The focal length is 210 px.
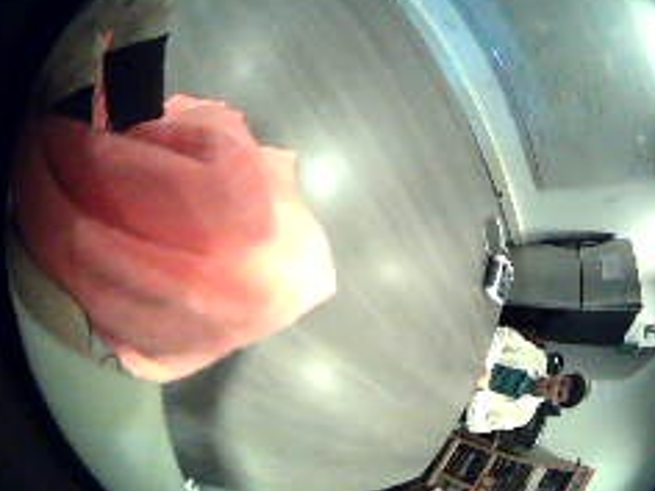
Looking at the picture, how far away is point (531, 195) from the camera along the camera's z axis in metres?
1.246

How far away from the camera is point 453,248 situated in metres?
0.472

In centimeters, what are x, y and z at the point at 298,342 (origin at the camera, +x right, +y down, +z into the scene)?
(-4.4, 13.4, 28.2)

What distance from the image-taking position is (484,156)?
4.531 ft

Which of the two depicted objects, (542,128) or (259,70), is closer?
(259,70)

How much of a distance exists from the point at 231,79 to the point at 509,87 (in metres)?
1.806

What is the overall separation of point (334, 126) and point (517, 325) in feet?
7.712

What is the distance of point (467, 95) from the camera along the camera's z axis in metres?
1.141

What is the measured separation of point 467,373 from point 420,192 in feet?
1.979

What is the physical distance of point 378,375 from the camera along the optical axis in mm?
346

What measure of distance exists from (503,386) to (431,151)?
1248 millimetres

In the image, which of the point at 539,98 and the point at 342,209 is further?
the point at 539,98

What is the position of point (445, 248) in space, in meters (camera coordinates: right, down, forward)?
(0.285, 0.010, 0.453)

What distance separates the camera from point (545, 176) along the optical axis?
1051 millimetres

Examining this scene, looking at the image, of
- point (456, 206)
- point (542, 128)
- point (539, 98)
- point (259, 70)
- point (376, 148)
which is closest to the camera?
point (259, 70)

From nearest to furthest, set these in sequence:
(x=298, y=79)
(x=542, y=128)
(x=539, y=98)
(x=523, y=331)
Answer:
(x=298, y=79)
(x=539, y=98)
(x=542, y=128)
(x=523, y=331)

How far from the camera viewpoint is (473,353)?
1.748ft

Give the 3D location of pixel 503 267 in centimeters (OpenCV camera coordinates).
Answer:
(61.5, 9.3, 56.7)

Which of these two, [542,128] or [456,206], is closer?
[456,206]

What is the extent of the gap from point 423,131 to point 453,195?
0.194m

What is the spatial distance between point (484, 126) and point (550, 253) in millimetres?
1394

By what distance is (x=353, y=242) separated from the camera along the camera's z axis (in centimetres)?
33.1

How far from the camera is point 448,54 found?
1014 mm
